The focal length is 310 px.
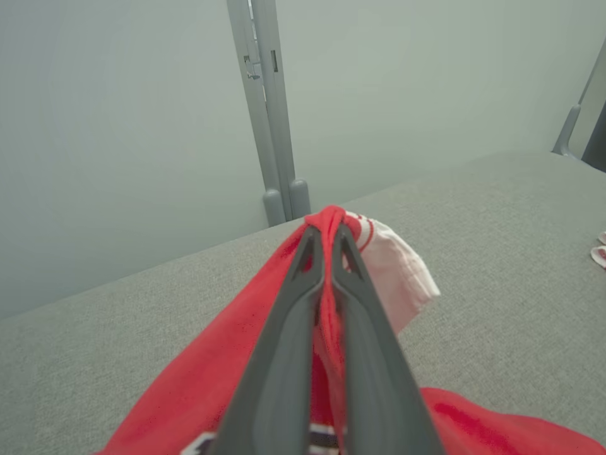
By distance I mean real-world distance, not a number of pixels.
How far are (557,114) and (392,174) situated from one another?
614 mm

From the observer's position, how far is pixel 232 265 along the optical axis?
1.110 feet

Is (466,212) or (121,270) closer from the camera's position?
(466,212)

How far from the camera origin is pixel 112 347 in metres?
0.268

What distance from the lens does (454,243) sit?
324mm

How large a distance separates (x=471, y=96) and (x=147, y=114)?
728 millimetres

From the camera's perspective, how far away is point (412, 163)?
0.801m

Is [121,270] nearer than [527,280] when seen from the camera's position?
No

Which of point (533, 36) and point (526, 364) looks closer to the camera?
point (526, 364)

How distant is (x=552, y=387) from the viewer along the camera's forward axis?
0.685 feet

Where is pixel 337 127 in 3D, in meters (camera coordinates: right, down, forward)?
(0.073, -0.214, 0.653)

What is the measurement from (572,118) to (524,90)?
29.1 cm

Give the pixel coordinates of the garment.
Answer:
[210, 373]

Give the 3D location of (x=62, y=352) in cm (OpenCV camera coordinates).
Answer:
(-20.7, 10.7, 27.0)

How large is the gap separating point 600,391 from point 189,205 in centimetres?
61.8

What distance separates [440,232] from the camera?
13.36 inches

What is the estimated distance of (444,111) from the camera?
737 mm

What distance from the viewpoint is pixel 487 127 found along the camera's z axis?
0.823 m
